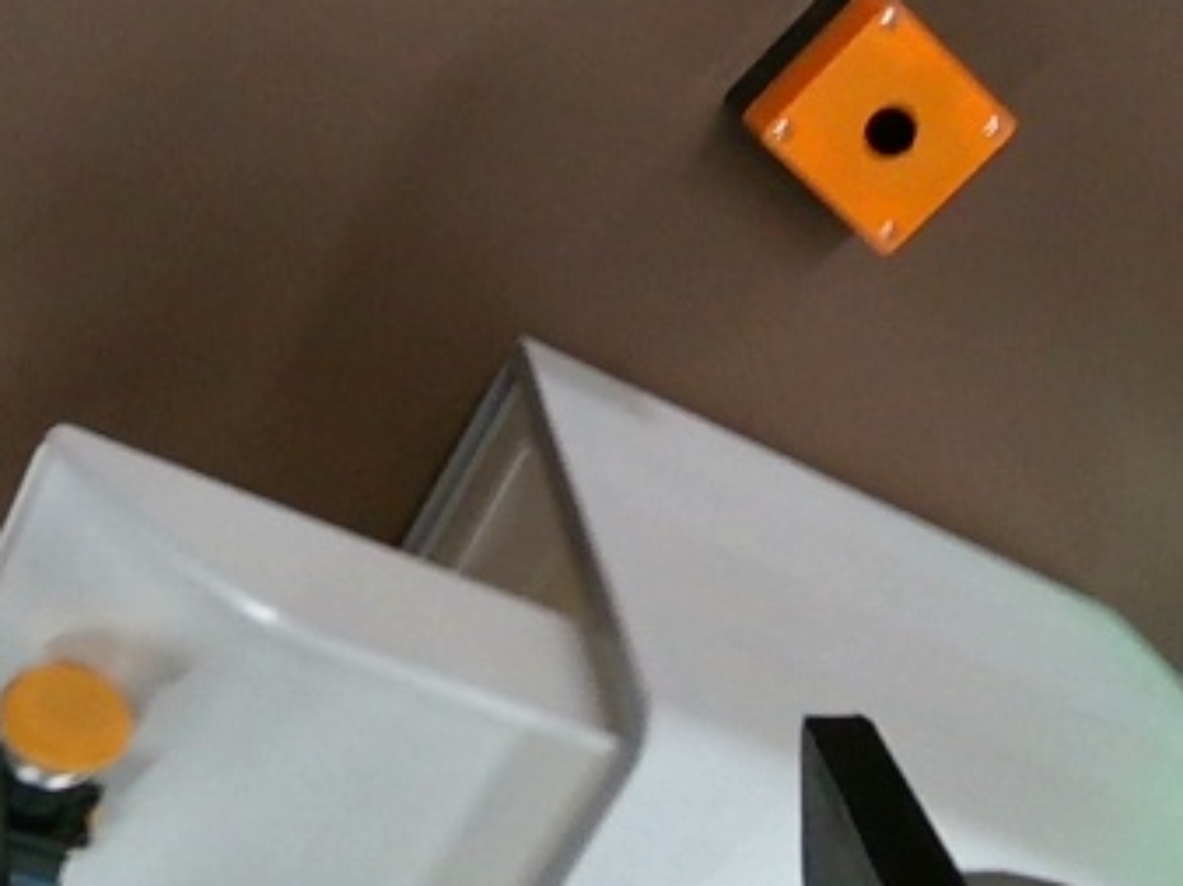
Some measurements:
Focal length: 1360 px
(1) At what distance from the camera does the orange box at (873, 113) appear?
(1) 1.024 metres (2) 0.552 metres
Solution: 2
(2) Measured side to side, is the yellow button at (61, 719) larger than 0.07 metres?
(1) Yes (2) No
Solution: 2
(3) Estimate depth: the yellow button at (61, 719).
(1) 0.076 metres (2) 0.342 metres (3) 0.161 metres
Solution: 2
